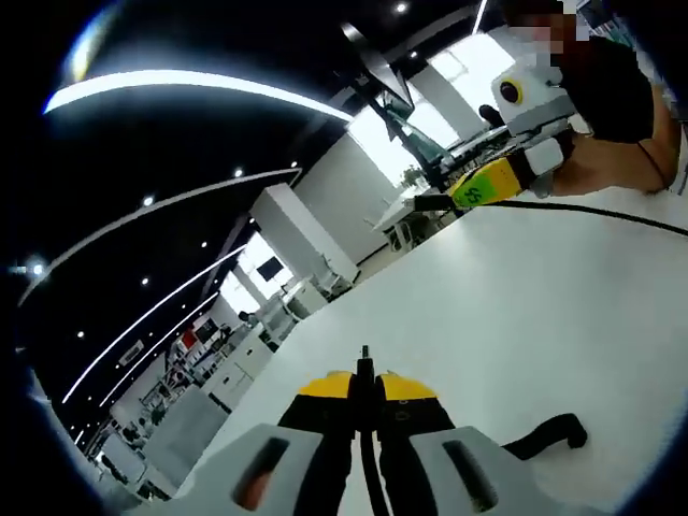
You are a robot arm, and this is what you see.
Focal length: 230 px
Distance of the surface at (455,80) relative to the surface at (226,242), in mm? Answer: 6300 millimetres
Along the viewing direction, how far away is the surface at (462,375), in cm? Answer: 20.4 centimetres
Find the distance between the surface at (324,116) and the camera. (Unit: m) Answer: 3.558 metres
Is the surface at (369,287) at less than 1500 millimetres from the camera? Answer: yes
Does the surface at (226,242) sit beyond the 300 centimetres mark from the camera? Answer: yes
